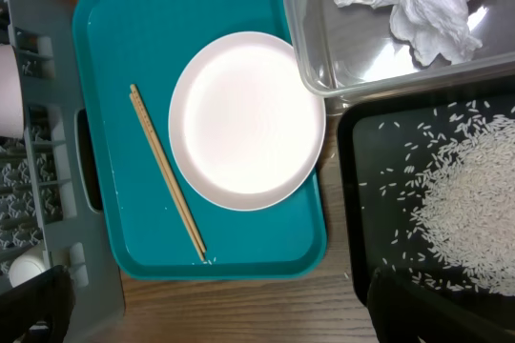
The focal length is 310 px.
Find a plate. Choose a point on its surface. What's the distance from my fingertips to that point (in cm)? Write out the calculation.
Where the fingertips would meet: pixel (219, 283), depth ≈ 9.5 cm
Plate: pixel (248, 117), depth ≈ 34.7 cm
Forward = object depth − fingertip depth = 34.7 − 9.5 = 25.2 cm
Right of the fingertips ≈ 3.2 cm
Down from the fingertips ≈ -9.4 cm
Straight-line distance = √(forward² + right² + down²) = √(25.2² + 3.2² + (-9.4)²) = 27.1 cm
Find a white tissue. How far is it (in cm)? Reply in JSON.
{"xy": [428, 22], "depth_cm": 22.7}
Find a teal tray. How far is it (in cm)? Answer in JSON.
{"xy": [140, 37], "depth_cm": 40.9}
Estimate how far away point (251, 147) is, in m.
0.35
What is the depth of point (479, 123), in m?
0.25
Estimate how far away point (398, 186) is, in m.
0.28
